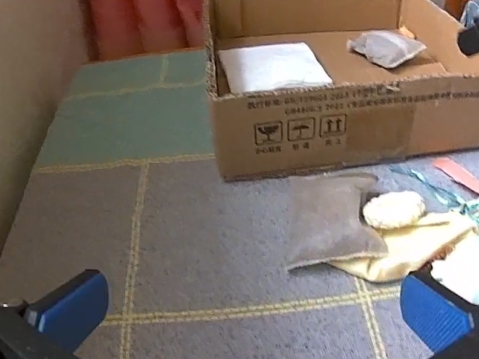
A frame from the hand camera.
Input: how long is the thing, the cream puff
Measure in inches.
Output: 1.7 in
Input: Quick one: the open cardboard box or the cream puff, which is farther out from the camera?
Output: The open cardboard box
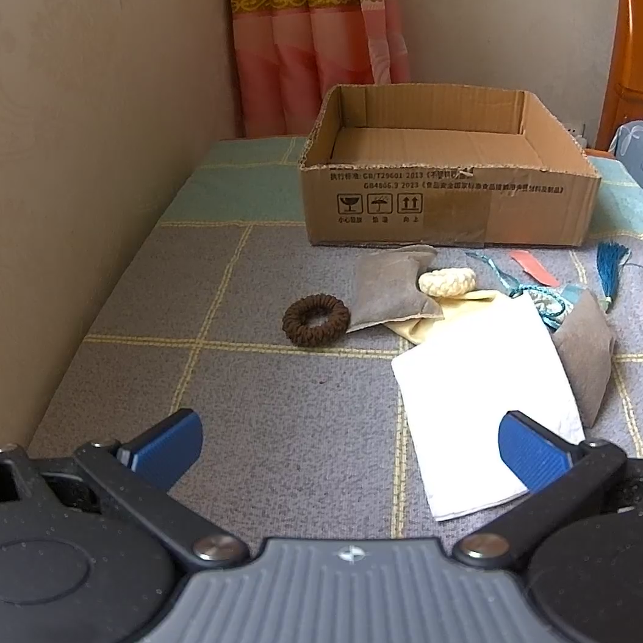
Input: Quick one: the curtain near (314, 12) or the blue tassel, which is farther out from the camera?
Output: The curtain
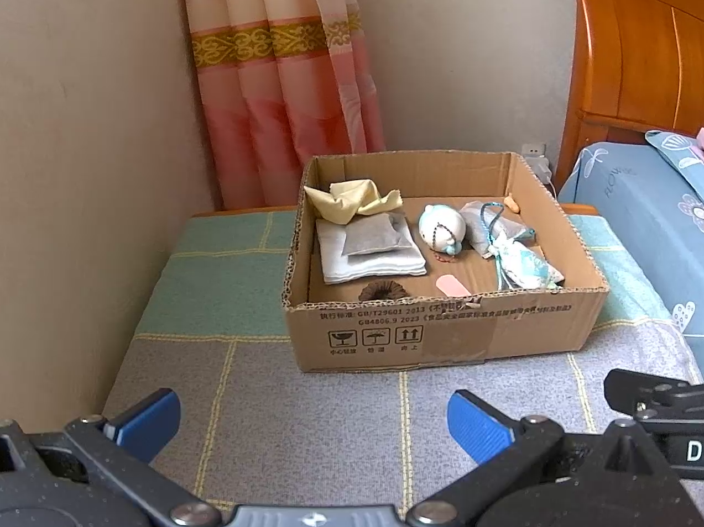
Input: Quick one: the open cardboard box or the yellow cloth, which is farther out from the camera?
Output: The yellow cloth
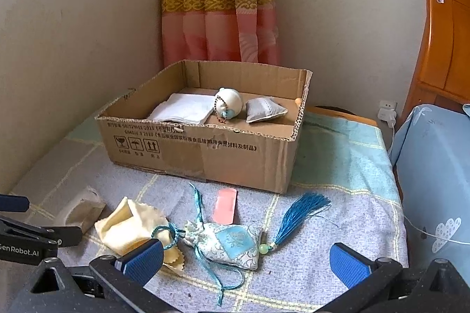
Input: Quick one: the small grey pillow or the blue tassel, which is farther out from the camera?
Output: The small grey pillow
